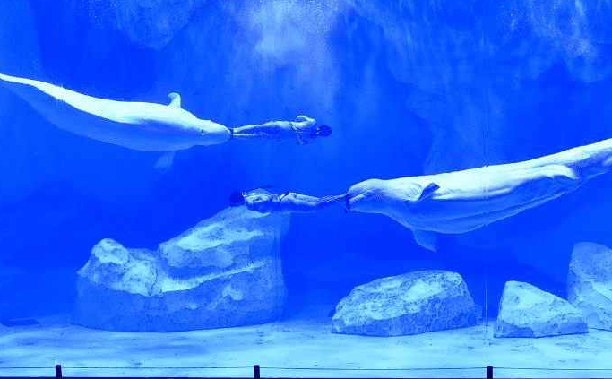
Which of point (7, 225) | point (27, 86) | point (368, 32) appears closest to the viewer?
point (27, 86)

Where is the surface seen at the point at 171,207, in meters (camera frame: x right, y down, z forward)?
(-4.03, 0.54, 25.19)

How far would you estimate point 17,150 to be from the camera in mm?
25906

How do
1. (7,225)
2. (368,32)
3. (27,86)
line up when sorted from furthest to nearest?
(7,225) > (368,32) > (27,86)

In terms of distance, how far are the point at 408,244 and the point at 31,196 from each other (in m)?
10.7

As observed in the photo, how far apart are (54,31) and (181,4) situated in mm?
5004

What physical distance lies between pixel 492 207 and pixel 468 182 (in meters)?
0.57

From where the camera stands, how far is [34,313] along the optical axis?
21983 mm

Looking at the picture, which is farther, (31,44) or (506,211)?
(31,44)

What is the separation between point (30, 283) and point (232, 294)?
9.39 meters

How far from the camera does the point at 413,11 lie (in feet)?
62.1

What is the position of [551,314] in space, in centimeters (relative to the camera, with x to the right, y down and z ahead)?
(427, 218, 1420)

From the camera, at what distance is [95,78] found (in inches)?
841

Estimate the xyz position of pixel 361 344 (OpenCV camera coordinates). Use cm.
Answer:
(94, 262, 1396)

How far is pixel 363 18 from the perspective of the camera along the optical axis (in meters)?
19.2

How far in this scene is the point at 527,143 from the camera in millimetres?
23538

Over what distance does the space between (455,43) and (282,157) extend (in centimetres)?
614

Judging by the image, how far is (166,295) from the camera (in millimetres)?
15340

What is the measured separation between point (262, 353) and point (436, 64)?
9088mm

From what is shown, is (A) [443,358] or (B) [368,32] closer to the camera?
(A) [443,358]

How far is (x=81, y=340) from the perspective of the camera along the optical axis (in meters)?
15.4

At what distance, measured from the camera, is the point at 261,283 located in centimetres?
1557
